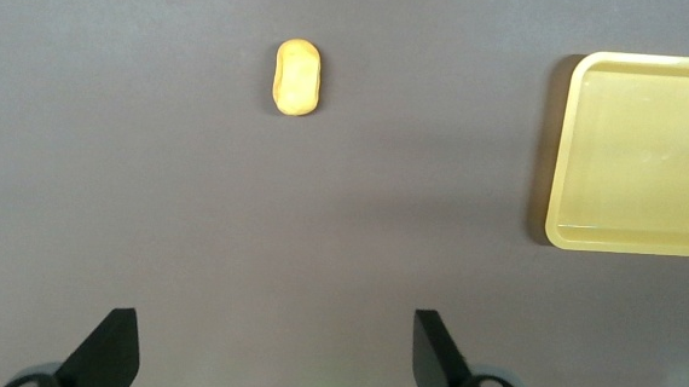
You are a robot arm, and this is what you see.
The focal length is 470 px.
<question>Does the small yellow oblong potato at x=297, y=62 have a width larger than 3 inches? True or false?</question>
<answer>False.</answer>
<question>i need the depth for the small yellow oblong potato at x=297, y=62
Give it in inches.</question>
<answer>22.1</answer>
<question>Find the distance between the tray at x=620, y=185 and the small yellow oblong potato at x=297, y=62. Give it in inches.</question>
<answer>18.4</answer>
